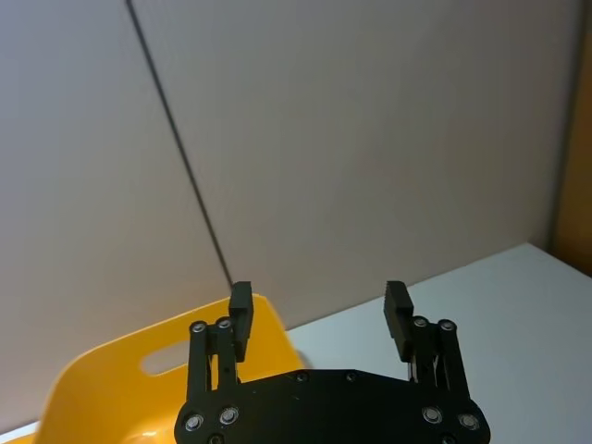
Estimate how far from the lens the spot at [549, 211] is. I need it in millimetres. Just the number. 519
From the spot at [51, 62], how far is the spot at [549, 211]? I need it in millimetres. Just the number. 618
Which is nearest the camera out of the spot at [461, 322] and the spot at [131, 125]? spot at [131, 125]
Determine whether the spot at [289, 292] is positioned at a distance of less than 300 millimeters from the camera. nope
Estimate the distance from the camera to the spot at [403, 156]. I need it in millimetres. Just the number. 415
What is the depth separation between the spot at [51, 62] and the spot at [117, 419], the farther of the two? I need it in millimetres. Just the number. 77
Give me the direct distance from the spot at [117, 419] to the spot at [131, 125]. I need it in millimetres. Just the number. 295
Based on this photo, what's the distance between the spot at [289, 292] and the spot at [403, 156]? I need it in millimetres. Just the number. 213
